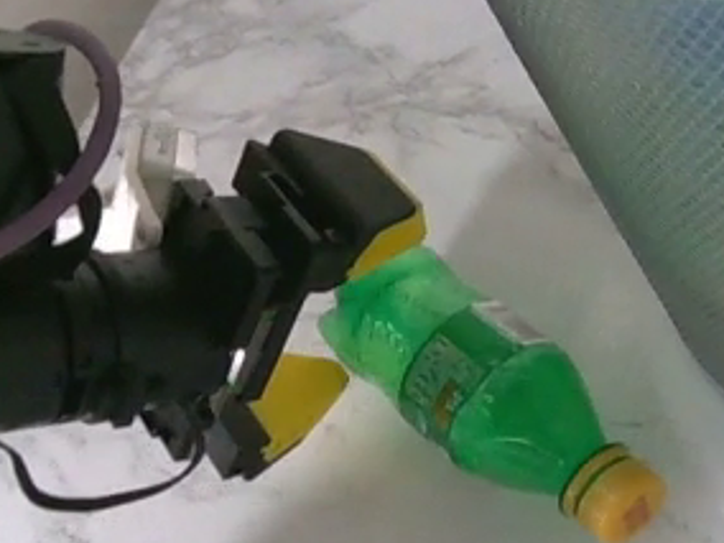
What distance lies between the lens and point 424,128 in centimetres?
54.8

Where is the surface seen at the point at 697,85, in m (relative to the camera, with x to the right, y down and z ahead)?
(0.065, -0.036, 0.211)

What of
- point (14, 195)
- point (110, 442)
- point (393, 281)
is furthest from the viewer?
point (110, 442)

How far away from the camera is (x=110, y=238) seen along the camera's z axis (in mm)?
375

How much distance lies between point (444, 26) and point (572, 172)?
14.4 cm

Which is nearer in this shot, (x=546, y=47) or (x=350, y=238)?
(x=546, y=47)

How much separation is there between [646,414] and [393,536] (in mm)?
112

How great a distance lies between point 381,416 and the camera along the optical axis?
0.46 metres

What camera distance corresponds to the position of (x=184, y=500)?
478mm

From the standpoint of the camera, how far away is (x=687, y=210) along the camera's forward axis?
0.26 meters

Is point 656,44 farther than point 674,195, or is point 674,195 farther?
point 674,195

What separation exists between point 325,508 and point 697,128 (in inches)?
10.56

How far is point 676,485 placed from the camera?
0.38 m

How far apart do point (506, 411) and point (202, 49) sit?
41.0 centimetres

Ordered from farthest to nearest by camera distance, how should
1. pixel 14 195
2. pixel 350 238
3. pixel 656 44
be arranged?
pixel 350 238 → pixel 14 195 → pixel 656 44

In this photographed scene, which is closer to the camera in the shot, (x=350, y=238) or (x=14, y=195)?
(x=14, y=195)

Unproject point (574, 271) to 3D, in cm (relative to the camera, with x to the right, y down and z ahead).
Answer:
(9.1, 0.1, 45.5)

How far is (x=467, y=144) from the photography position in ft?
1.73

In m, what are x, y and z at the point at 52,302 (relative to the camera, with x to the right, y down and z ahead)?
(-0.094, 0.009, 0.298)

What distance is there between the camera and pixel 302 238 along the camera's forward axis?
333 mm

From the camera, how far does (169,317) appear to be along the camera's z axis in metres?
0.33

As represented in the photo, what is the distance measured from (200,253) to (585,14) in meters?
0.16

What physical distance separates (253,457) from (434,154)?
0.21 m
